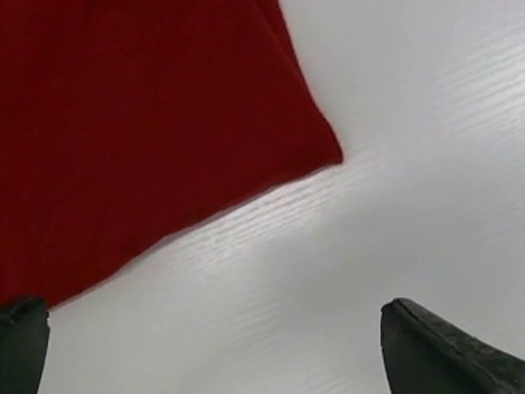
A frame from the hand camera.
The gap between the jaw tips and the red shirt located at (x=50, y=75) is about 23.0 cm.
